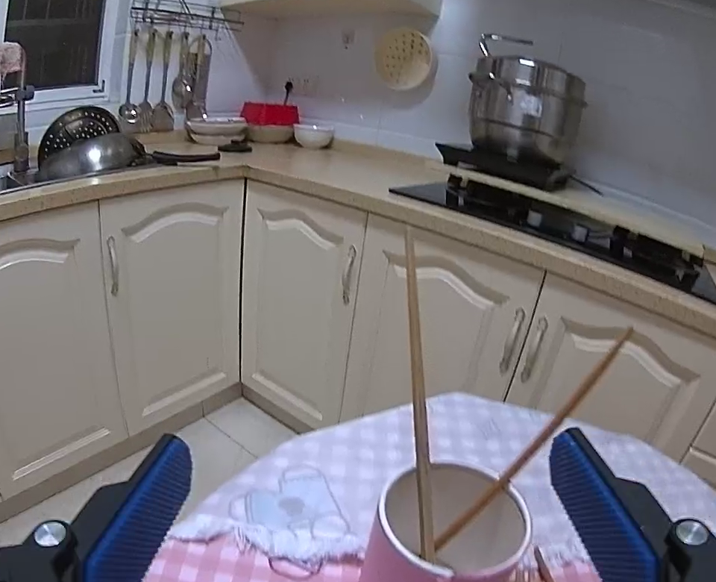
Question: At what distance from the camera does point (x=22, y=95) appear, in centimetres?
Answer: It's roughly 92.1 cm from the lens.

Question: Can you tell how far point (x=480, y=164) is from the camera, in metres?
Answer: Looks like 0.970 m.

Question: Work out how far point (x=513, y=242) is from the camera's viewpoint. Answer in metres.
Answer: It's 0.815 m away.

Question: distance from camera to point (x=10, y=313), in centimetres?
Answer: 75.5 cm from the camera.

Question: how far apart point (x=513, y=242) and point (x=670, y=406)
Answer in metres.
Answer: About 0.437 m apart.

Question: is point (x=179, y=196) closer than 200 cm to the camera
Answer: yes

